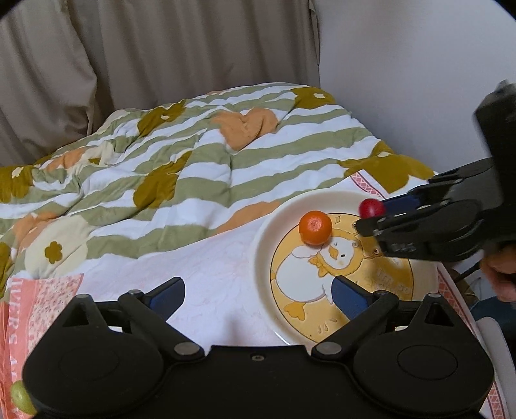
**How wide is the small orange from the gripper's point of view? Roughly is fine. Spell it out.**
Four centimetres

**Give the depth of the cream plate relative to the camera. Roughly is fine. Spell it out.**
Twenty-five centimetres

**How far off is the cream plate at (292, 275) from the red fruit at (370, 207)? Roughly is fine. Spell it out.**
Eleven centimetres

